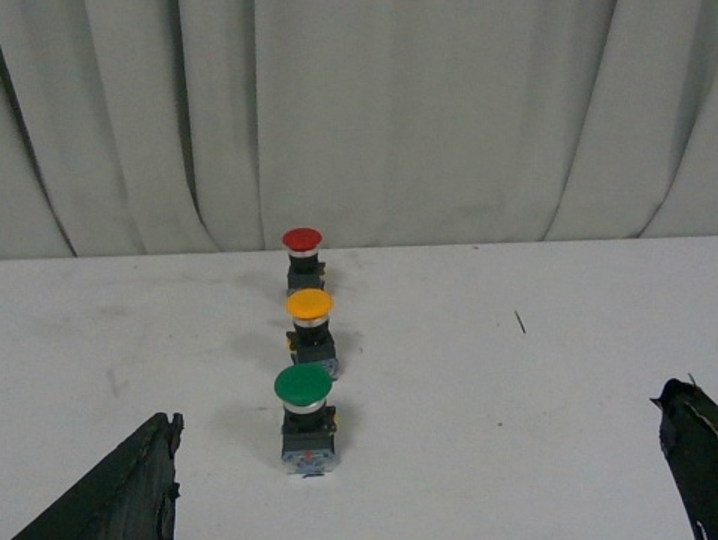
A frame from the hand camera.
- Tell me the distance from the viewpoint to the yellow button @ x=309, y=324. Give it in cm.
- That's 47.3 cm.
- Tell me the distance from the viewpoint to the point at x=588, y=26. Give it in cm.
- That's 57.8 cm.
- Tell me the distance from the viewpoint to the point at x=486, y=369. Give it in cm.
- That's 52.1 cm.
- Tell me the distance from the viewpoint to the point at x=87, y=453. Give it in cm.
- That's 44.2 cm.
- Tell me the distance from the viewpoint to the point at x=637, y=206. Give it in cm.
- That's 68.8 cm.
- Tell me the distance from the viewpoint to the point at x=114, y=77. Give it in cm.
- That's 56.8 cm.
